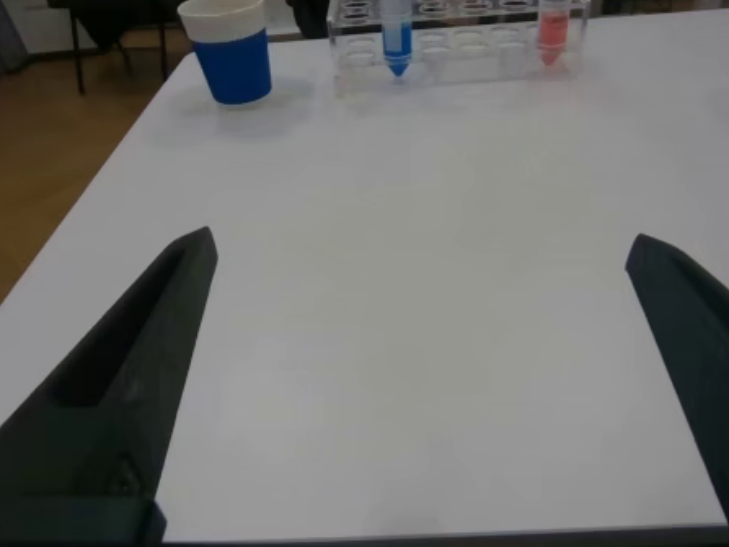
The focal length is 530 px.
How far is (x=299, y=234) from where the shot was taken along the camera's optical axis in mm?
362

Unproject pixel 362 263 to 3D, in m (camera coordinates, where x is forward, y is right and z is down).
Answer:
(0.334, -0.001, -0.006)

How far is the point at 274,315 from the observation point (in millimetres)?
309

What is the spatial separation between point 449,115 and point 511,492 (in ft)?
1.110

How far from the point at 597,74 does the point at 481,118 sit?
0.145 meters

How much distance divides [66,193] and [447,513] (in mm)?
1952

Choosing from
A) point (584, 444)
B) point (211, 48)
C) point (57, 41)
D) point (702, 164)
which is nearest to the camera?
point (584, 444)

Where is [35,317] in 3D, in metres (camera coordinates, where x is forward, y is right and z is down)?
(0.325, -0.202, 0.027)

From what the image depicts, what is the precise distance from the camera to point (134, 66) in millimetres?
2655

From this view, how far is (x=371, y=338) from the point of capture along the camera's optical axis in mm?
290

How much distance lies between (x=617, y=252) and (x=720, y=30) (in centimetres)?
41.9

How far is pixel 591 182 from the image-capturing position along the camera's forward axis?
14.82 inches

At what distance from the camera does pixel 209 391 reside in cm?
27.5

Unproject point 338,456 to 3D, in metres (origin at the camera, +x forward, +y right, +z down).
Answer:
(0.242, -0.012, 0.084)

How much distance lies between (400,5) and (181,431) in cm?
39.6

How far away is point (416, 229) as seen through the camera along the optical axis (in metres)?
0.354

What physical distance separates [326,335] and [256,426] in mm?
63

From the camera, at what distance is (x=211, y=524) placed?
0.738ft

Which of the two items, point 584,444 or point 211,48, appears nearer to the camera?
point 584,444

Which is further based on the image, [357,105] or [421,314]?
[357,105]

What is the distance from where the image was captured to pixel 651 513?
0.211m

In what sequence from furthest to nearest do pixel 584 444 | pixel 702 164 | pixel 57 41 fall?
pixel 57 41, pixel 702 164, pixel 584 444

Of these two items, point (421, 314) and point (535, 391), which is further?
point (421, 314)
